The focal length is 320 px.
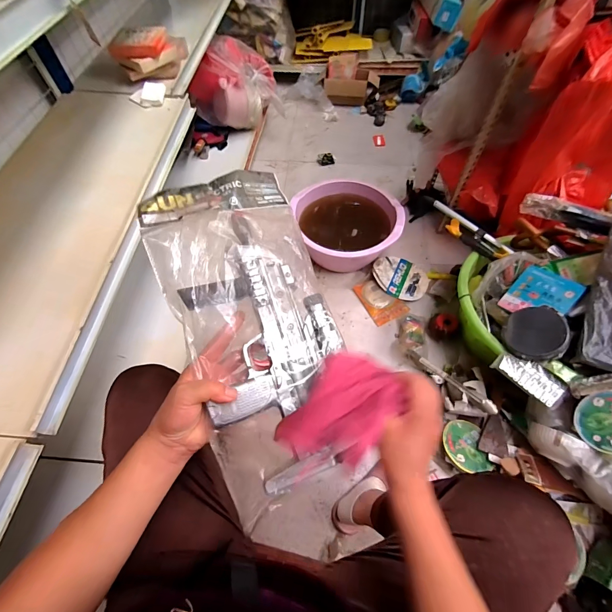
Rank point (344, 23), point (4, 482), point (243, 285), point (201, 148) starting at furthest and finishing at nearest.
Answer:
point (344, 23) > point (201, 148) > point (4, 482) > point (243, 285)

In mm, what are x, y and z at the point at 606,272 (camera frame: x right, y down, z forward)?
(694, -78, 735)

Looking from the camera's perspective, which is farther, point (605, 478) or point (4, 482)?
point (605, 478)

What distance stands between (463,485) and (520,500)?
7.3 centimetres

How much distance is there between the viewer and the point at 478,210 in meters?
1.10

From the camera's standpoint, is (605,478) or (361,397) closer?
(361,397)

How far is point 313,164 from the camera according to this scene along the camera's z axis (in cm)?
151.7

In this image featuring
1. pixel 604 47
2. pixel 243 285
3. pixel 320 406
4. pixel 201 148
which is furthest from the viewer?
pixel 201 148

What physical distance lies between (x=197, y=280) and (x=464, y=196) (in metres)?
1.05

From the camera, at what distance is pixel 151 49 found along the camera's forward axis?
2.937 ft

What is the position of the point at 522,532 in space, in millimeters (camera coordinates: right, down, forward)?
(268, 280, 394)

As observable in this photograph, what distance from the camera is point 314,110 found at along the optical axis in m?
1.79

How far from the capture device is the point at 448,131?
1.05 m

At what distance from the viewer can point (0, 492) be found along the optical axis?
0.42m

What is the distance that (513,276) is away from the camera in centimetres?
88.1

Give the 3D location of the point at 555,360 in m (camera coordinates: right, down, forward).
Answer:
(0.592, 0.129, 0.755)

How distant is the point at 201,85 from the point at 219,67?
10.9cm

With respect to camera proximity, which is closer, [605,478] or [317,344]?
[317,344]

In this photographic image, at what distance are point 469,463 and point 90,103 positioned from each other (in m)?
1.42

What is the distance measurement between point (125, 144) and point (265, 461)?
32.91 inches

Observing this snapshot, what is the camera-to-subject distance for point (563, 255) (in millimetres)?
850

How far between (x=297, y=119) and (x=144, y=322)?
143.1 cm

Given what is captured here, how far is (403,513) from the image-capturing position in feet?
1.08
